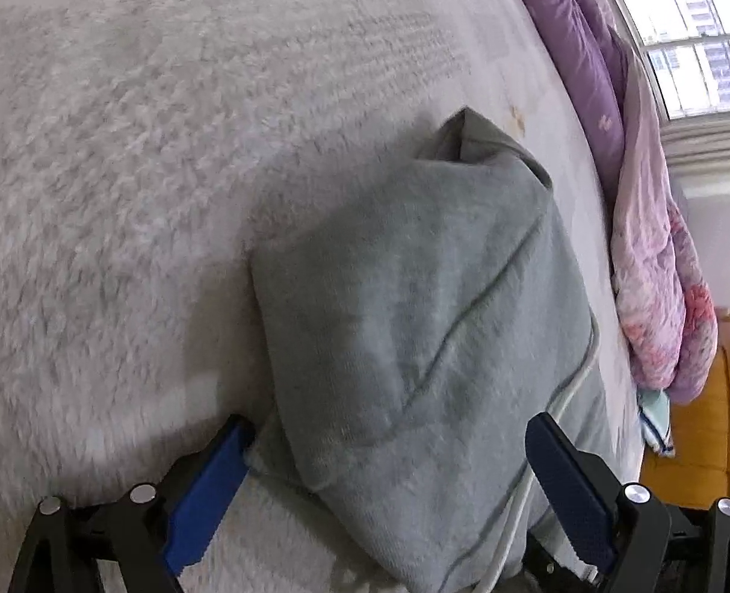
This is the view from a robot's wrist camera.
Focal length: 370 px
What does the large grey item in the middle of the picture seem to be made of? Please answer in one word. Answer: Fabric
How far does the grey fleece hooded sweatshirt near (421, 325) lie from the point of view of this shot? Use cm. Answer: 10.5
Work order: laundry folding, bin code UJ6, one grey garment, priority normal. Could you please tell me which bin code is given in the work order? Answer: The bin code given in the work order is UJ6.
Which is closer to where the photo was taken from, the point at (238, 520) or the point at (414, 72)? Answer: point at (238, 520)
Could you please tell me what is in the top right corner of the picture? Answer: A window
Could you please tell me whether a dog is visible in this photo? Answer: No, there is no dog visible in the photo.
